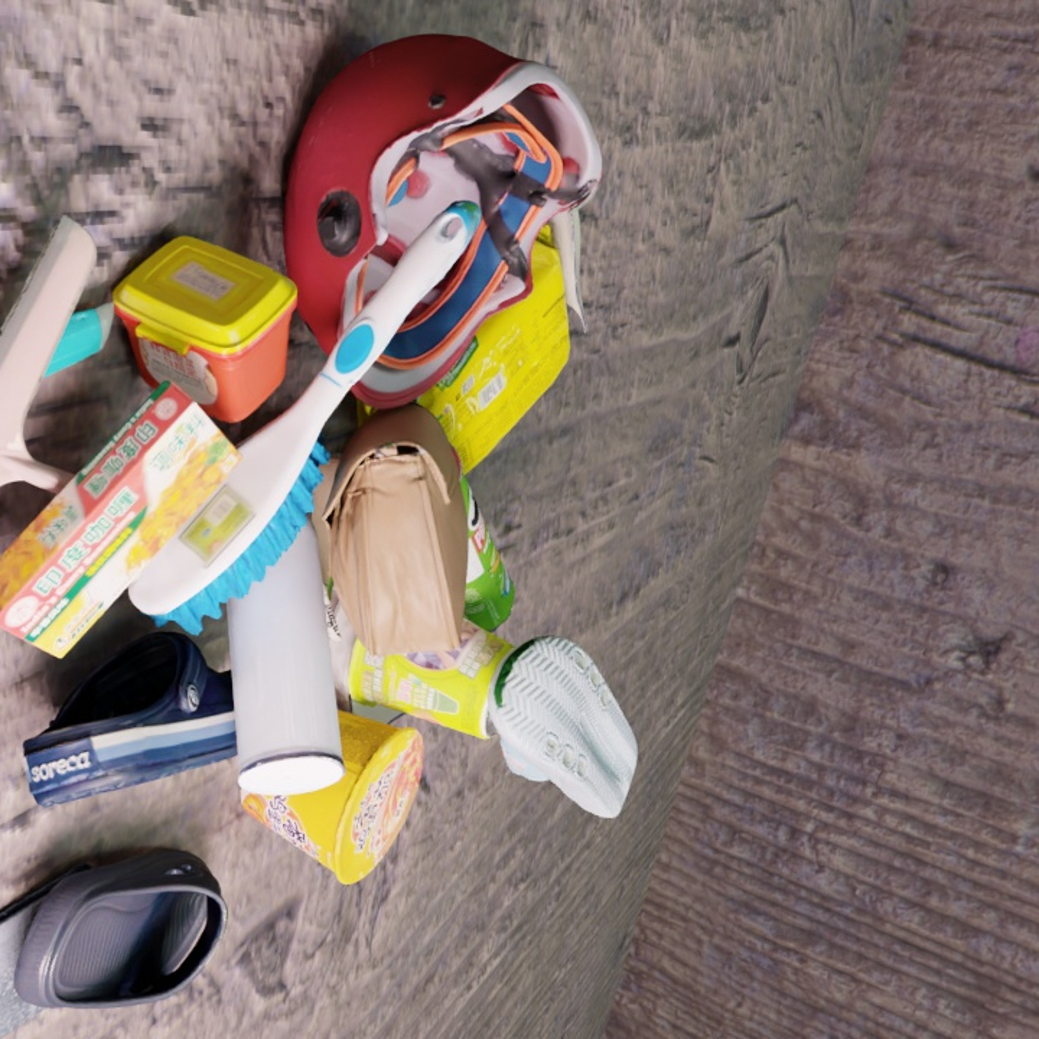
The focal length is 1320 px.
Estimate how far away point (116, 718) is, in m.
0.80
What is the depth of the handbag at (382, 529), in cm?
88.9
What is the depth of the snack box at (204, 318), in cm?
77.1
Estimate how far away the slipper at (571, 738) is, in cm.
110.6
